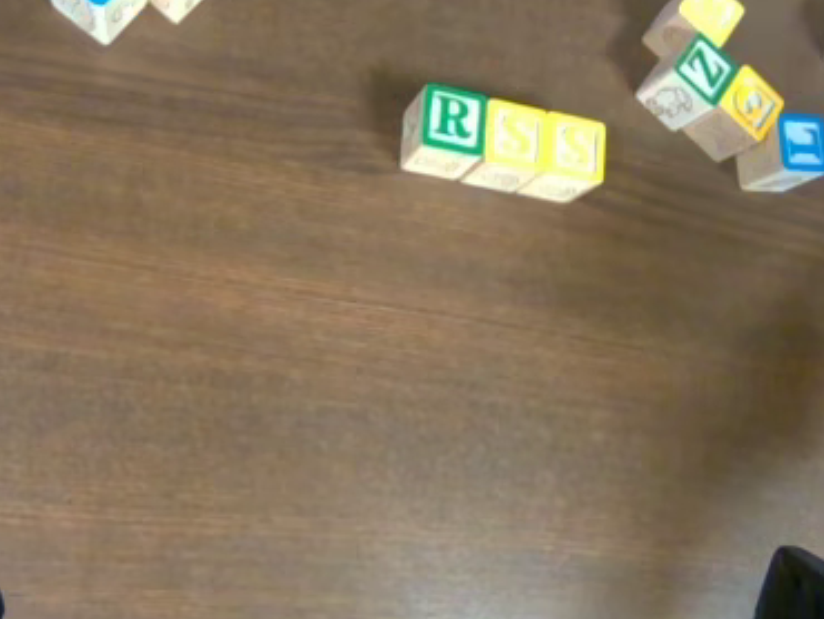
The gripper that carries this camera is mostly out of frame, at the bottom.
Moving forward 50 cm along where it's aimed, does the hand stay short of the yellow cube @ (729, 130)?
No.

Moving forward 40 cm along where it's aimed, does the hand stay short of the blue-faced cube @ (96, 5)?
No.

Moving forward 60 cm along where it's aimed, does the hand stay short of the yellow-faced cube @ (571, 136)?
No.

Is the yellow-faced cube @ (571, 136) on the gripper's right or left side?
Right.

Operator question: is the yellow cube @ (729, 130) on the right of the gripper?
Yes.

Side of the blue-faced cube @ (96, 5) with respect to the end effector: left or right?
Left.

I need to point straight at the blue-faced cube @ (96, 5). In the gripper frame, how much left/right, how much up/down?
Left: 10.5 cm, then up: 7.0 cm.

